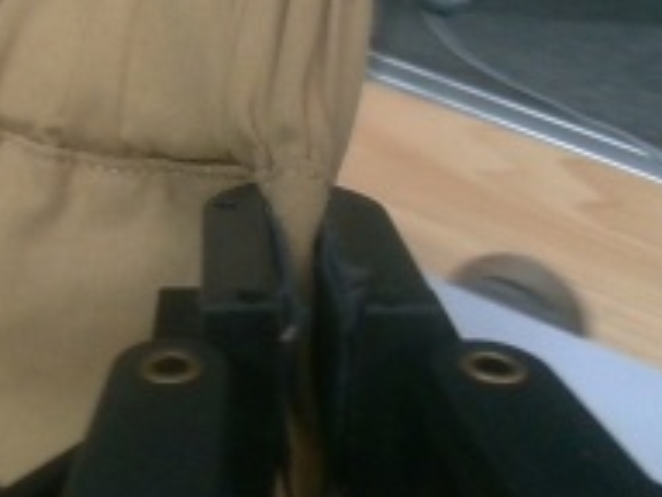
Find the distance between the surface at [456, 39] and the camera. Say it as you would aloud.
One thousand two hundred seventy-four millimetres.
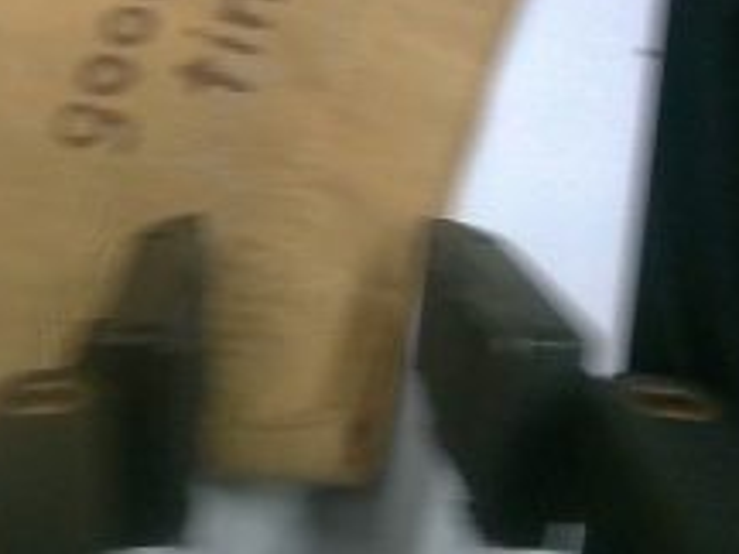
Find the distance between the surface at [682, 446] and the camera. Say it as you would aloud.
Sixty-six millimetres.
